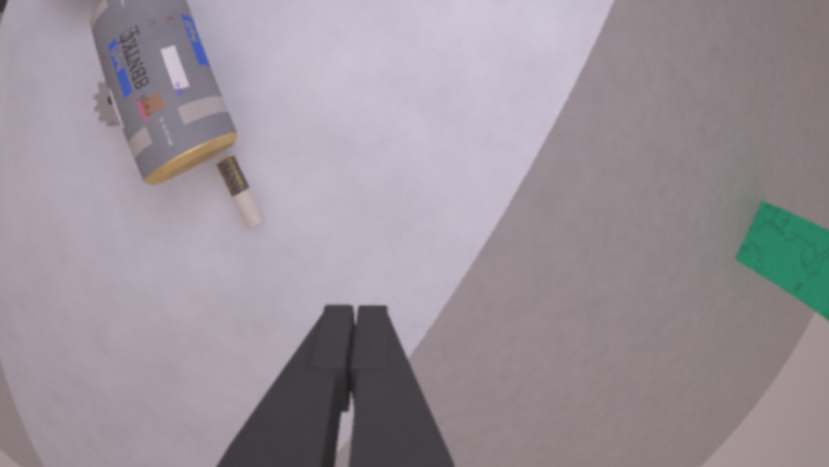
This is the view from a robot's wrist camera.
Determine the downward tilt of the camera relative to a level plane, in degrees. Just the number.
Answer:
69
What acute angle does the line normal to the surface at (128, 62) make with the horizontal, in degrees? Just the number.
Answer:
85
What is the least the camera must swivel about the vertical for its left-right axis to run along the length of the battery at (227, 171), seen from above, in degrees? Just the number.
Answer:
70
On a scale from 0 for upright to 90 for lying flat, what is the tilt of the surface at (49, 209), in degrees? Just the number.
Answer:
90
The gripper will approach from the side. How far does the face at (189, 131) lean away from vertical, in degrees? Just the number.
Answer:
53
